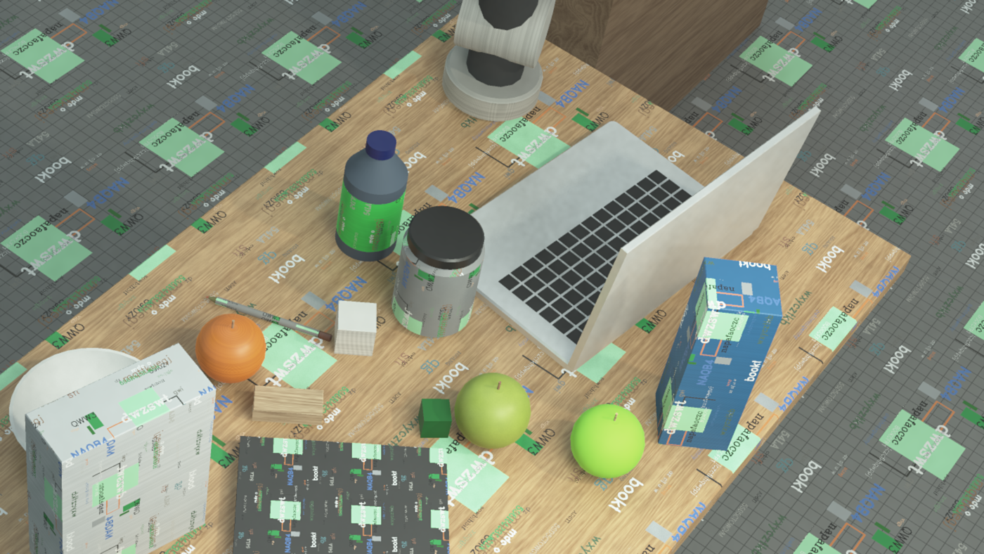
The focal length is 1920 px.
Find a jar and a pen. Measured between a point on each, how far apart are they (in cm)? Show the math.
Jar: at (438, 271), depth: about 186.8 cm
Pen: at (271, 318), depth: about 191.8 cm
Gap across the image: about 17.5 cm
Depth gap = 191.8 - 186.8 = 5.0 cm
Total distance = sqrt(gap across the image^2 + depth gap^2) = sqrt(17.5^2 + 5.0^2) = 18.2 cm
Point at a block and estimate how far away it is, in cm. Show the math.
Location: (355, 328)
Edge pixels: (353, 354), (357, 302)
Size in the image = sqrt((357 - 353)^2 + (354 - 302)^2) = 52 px
Real size: about 5.2 cm
Depth = focal length * real size / size in the image = 1920 * 5.2 / 52 = 192.0 cm
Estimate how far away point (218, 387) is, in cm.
185.8
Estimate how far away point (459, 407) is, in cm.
183.2
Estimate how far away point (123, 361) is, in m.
1.818
